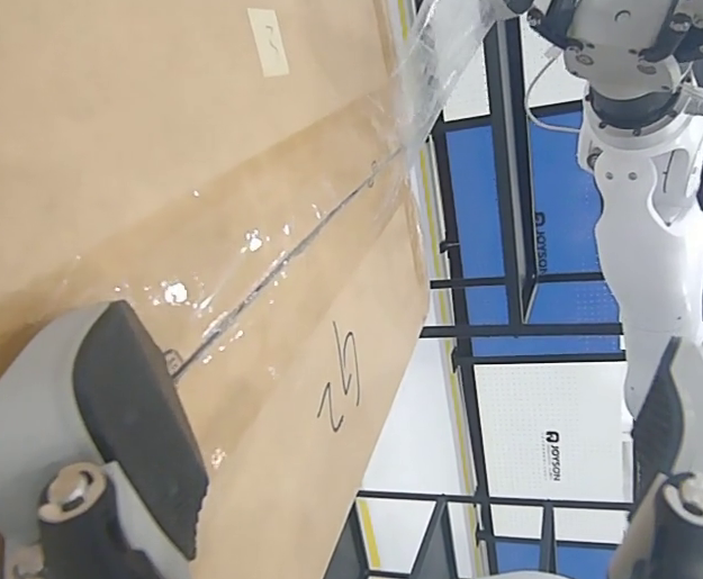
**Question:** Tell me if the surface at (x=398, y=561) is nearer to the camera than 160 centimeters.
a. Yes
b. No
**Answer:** b

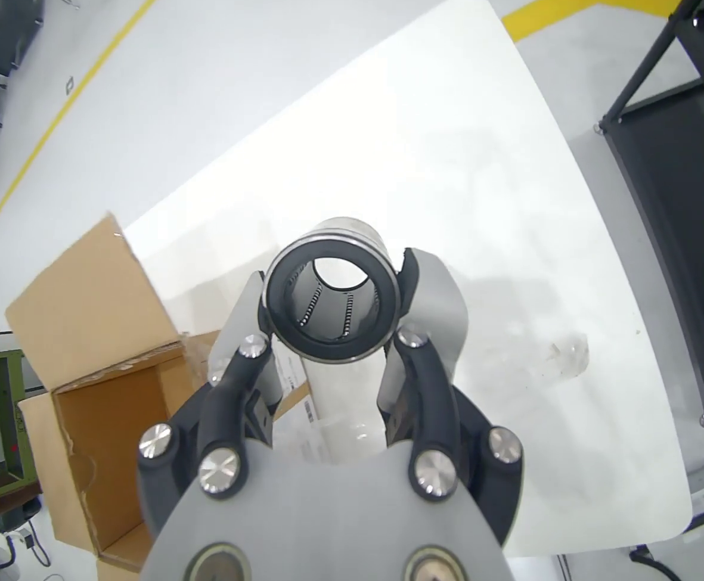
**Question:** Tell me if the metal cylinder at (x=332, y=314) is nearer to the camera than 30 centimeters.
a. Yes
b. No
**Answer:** a

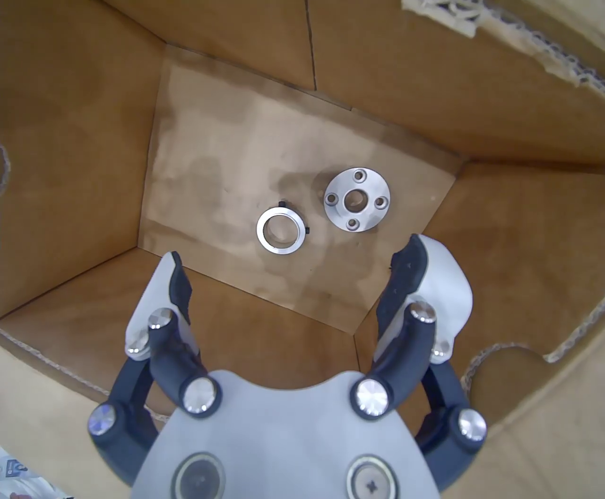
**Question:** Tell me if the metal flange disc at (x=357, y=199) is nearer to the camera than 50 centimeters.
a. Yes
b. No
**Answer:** a

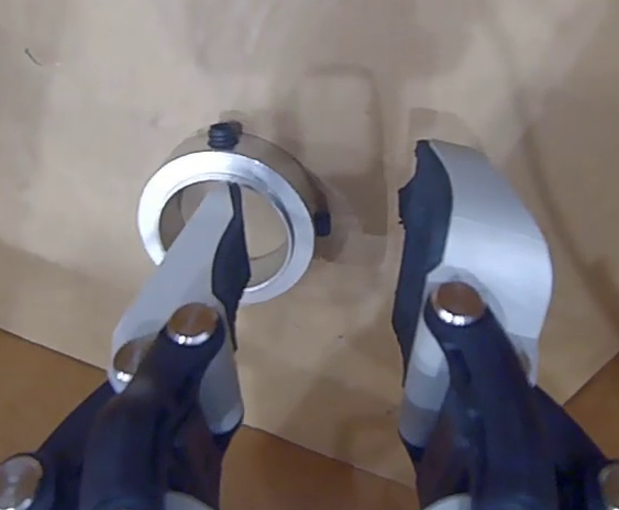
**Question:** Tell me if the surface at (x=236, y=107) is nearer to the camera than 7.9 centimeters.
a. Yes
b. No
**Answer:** b

